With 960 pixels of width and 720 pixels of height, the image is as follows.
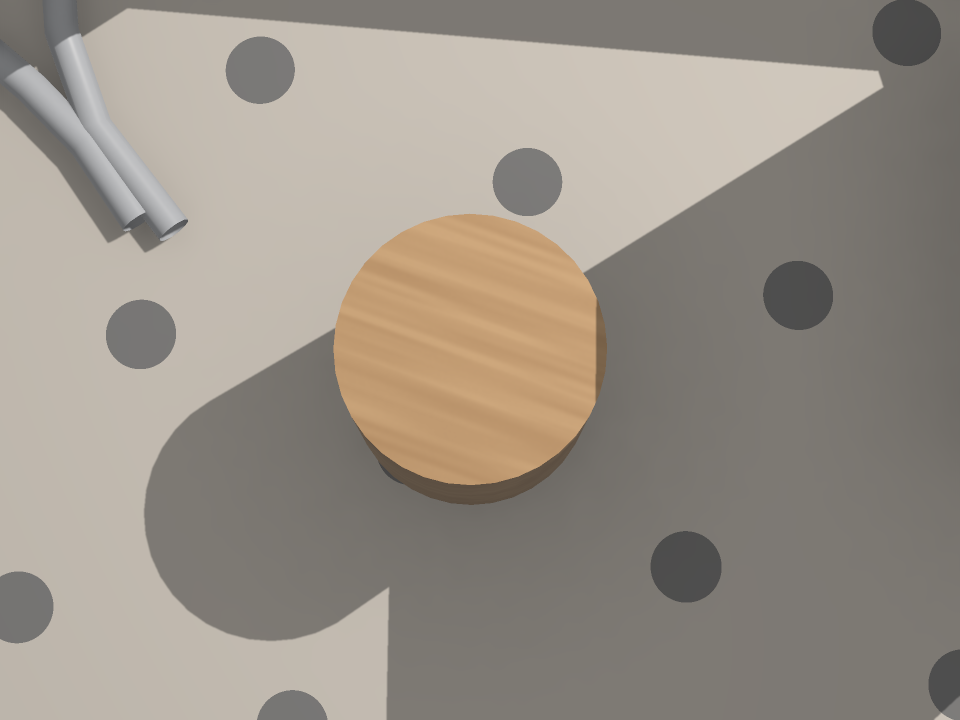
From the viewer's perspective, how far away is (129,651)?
0.409 meters

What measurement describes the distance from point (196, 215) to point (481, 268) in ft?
0.259

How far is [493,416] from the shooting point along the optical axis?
36.1cm

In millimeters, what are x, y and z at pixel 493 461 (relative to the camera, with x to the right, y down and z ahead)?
(2, 17, 360)

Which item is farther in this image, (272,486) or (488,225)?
(272,486)

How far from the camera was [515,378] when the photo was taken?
14.25 inches

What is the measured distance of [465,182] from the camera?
1.379ft

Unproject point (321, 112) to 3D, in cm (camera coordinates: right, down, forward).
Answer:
(-3.1, -4.8, 42.2)

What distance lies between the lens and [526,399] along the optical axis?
36.1cm

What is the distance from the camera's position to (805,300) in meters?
0.417

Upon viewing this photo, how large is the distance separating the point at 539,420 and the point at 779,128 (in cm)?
9.5

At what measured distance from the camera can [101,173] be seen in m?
0.414

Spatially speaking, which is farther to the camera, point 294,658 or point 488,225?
point 294,658

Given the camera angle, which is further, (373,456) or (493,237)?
(373,456)

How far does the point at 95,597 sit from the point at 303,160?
0.304 ft

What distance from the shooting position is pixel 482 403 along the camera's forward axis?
1.185ft

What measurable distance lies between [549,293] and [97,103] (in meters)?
0.107

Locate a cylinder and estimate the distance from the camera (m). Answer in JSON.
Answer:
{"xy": [470, 357], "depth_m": 0.362}
